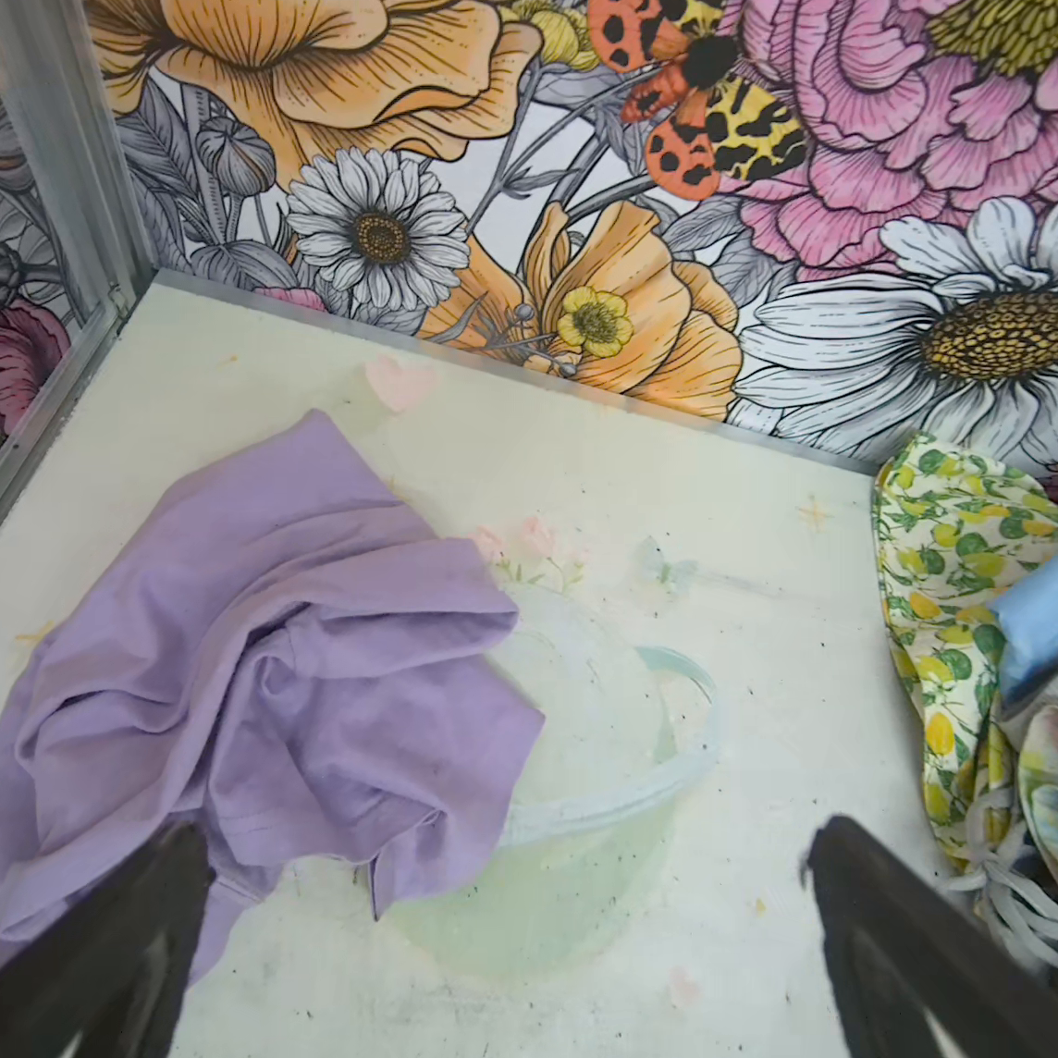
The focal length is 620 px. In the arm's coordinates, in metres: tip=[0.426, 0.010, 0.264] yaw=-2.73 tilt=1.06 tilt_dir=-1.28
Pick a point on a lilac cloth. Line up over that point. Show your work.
Lilac cloth: pixel (263, 680)
Spot straight below the gripper: (395, 921)
Error right in the picture: about -0.074 m
Error up in the picture: about 0.089 m
Picture right, in the arm's axes = (cos(yaw), sin(yaw)) = (cos(-2.73), sin(-2.73)) = (-0.916, -0.400)
Picture up, in the arm's axes = (-sin(yaw), cos(yaw)) = (0.400, -0.916)
Move = error right * picture right + error up * picture up = -0.074 * (-0.916, -0.400) + 0.089 * (0.400, -0.916) = (0.103, -0.052) m
Goal = tip + move = (0.426, 0.010) + (0.103, -0.052) = (0.529, -0.042) m
Distance to move = sqrt(0.103^2 + (-0.052)^2) = 0.115 m
Already lined up (within 0.02 m)? 0.115 >= 0.02, so no
